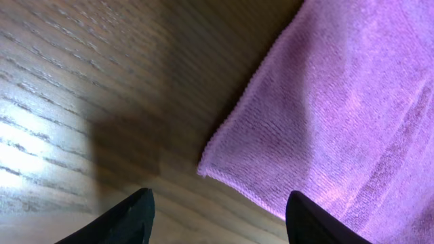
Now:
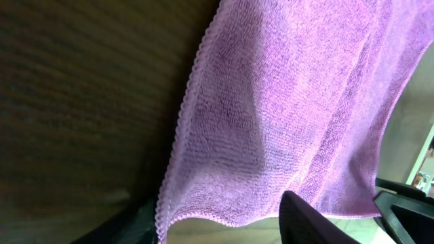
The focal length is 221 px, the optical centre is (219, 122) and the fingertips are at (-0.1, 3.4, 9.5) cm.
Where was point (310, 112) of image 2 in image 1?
[361, 133]
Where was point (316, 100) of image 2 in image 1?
[368, 124]
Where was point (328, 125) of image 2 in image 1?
[381, 158]
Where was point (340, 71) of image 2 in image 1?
[396, 105]
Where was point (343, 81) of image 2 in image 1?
[399, 116]
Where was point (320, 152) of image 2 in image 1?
[370, 184]
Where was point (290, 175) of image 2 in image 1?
[333, 183]
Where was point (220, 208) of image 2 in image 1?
[263, 188]
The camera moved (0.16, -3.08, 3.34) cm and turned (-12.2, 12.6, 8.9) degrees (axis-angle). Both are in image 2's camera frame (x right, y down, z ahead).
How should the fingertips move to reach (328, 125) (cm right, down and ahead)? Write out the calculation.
Match in image 1: (381, 158)
Lens distortion: small
With the camera's turn undone = (381, 158) rotated by (12.2, -12.6, -8.9) degrees = (315, 90)
Parallax in y = 90 - 125 = -35 px
Pixels from centre = 90 - 122 = -32 px
Depth = (focal length * move down - pixels from centre * move ahead) / parallax = (221 * (-3.08) - (-32) * 3.34) / (-35) = (-680.68 - (-106.88)) / (-35) = -573.8 / (-35) = 16.4 cm
Right of the camera = (x - centre x) * depth / focal length = (328 - 219) * 16.4 / 221 = 8.1 cm
Down from the camera = (y - centre y) * depth / focal length = (125 - 122) * 16.4 / 221 = 0.2 cm
Offset = (right, down, depth) - fingertips = (8.1, 0.2, 16.4) - (-0.1, 3.4, 9.5) = (8.2, -3.2, 6.9) cm
If I closed now, would that point be between the fingertips? no
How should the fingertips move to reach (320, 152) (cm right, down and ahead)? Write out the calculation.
Match in image 1: (370, 184)
Lens distortion: small
With the camera's turn undone = (370, 184) rotated by (12.2, -12.6, -8.9) degrees = (308, 114)
Parallax in y = 114 - 152 = -38 px
Pixels from centre = 114 - 122 = -8 px
Depth = (focal length * move down - pixels from centre * move ahead) / parallax = (221 * (-3.08) - (-8) * 3.34) / (-38) = (-680.68 - (-26.72)) / (-38) = -653.96 / (-38) = 17.2 cm
Right of the camera = (x - centre x) * depth / focal length = (320 - 219) * 17.2 / 221 = 7.9 cm
Down from the camera = (y - centre y) * depth / focal length = (152 - 122) * 17.2 / 221 = 2.3 cm
Offset = (right, down, depth) - fingertips = (7.9, 2.3, 17.2) - (-0.1, 3.4, 9.5) = (8.0, -1.1, 7.7) cm
If I closed now, would that point be between the fingertips? no
